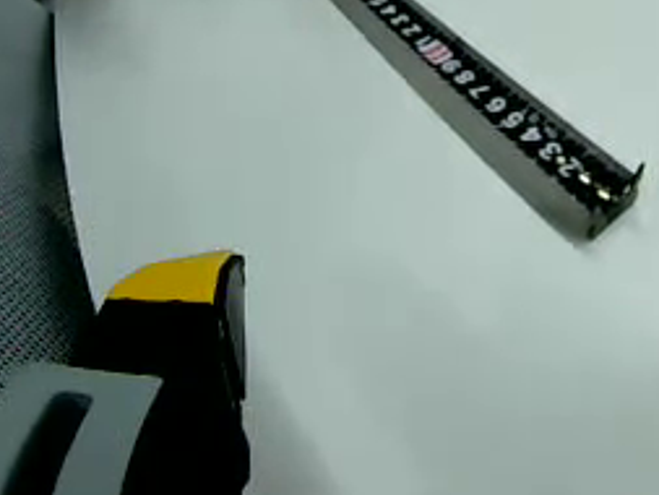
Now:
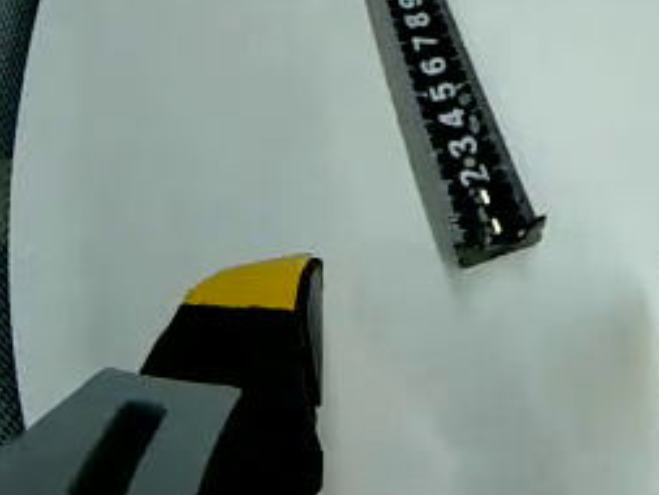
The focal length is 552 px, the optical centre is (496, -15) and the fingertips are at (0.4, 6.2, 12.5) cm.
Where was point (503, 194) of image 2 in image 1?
[599, 170]
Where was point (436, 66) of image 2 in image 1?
[497, 104]
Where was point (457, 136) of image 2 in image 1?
[541, 146]
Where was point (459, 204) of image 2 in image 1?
[574, 191]
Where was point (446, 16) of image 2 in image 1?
[488, 66]
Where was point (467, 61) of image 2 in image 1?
[522, 91]
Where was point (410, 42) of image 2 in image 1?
[469, 94]
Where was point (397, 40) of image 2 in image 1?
[458, 96]
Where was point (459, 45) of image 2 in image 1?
[510, 82]
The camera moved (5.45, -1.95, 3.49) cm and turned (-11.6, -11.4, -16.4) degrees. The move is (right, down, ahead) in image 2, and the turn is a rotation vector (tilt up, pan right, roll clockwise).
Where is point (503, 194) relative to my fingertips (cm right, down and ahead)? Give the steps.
In image 1: (599, 170)
Lens distortion: small
Corrected for the turn = (599, 170) rotated by (11.6, 11.4, 16.4) degrees = (667, 96)
Parallax in x = 667 - 503 = 164 px
Pixels from centre = 667 - 496 = 171 px
Depth = (focal length × move right - pixels from centre × move ahead) / parallax = (552 × 5.45 - 171 × 3.49) / 164 = (3008.4 - 596.79) / 164 = 2411.61 / 164 = 14.7 cm
Right of the camera ≈ 0.2 cm
Down from the camera ≈ 5.9 cm
From the fingertips = (right, down, depth) - fingertips = (0.2, 5.9, 14.7) - (0.4, 6.2, 12.5) = (-0.2, -0.3, 2.2) cm
Would the fingertips close on that exact spot? no
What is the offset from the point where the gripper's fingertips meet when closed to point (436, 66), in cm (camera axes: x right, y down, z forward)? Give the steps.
In image 1: (497, 104)
Lens distortion: small
Corrected for the turn = (497, 104) rotated by (11.6, 11.4, 16.4) degrees = (588, 4)
Parallax in x = 588 - 436 = 152 px
Pixels from centre = 588 - 496 = 92 px
Depth = (focal length × move right - pixels from centre × move ahead) / parallax = (552 × 5.45 - 92 × 3.49) / 152 = (3008.4 - 321.08) / 152 = 2687.32 / 152 = 17.7 cm
Right of the camera = (x - centre x) × depth / focal length = (436 - 496) × 17.7 / 552 = -1.9 cm
Down from the camera = (y - centre y) × depth / focal length = (66 - (-15)) × 17.7 / 552 = 2.6 cm
From the fingertips = (right, down, depth) - fingertips = (-1.9, 2.6, 17.7) - (0.4, 6.2, 12.5) = (-2.3, -3.6, 5.2) cm
Would the fingertips close on that exact spot? no
